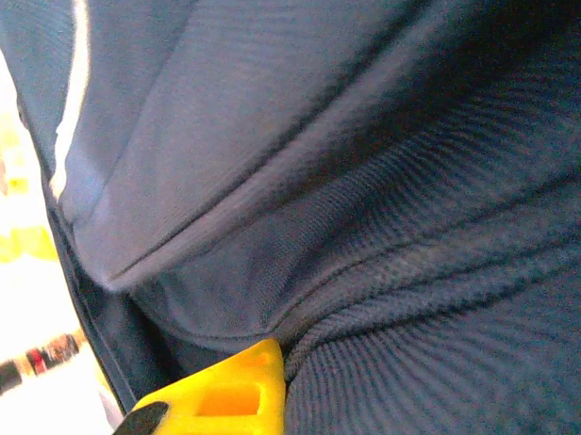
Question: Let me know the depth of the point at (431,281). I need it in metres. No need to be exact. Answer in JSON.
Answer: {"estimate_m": 0.06}

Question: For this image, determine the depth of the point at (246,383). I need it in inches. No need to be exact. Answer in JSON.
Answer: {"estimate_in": 3}

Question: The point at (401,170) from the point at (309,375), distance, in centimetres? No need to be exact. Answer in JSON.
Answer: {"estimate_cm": 4}

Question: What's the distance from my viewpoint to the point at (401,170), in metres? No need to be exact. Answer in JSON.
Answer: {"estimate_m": 0.07}

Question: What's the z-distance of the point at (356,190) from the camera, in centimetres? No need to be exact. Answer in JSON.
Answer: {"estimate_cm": 8}

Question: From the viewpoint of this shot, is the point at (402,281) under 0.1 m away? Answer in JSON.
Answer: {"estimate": true}

